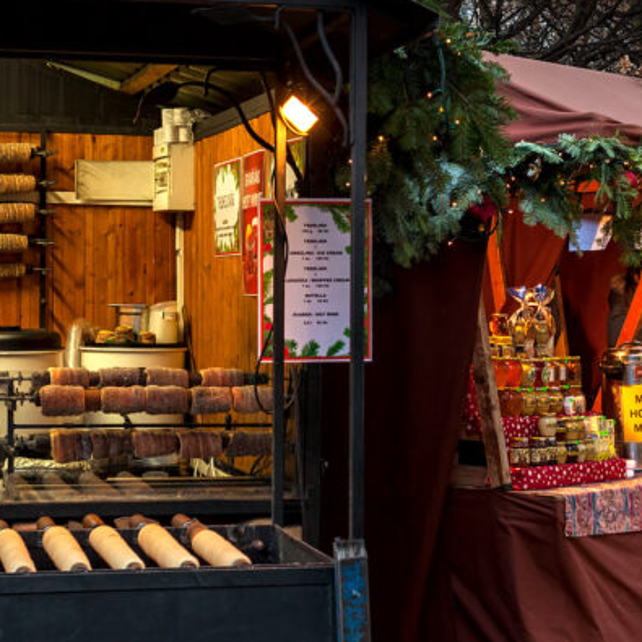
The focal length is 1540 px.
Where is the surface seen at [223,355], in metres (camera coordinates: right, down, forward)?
(-0.47, 0.17, 7.47)

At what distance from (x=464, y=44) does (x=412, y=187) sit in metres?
0.67

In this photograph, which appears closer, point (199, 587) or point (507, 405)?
point (199, 587)

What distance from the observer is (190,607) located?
355 centimetres

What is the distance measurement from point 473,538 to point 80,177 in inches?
146

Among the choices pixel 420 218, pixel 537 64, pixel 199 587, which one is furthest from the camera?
pixel 537 64

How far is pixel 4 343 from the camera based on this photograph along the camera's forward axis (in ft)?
24.2

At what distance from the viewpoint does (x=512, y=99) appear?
21.4ft

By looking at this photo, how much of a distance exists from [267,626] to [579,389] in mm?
3587

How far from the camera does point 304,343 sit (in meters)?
4.73

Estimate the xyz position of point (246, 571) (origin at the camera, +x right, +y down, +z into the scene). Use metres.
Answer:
(-0.17, 0.58, 3.59)

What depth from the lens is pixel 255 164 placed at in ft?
22.6

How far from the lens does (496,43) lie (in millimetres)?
5512

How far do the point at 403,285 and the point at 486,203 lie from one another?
0.46 metres

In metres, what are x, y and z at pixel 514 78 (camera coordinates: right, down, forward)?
(0.86, -1.07, 6.87)

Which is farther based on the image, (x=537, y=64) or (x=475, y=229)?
(x=537, y=64)

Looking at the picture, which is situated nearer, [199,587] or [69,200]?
[199,587]

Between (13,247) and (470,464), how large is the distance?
3.40 m

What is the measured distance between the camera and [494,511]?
6.14 metres

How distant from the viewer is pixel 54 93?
8.82m

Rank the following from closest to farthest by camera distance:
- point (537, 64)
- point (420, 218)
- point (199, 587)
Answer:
point (199, 587) < point (420, 218) < point (537, 64)

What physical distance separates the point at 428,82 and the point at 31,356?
10.1 feet

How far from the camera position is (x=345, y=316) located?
187 inches
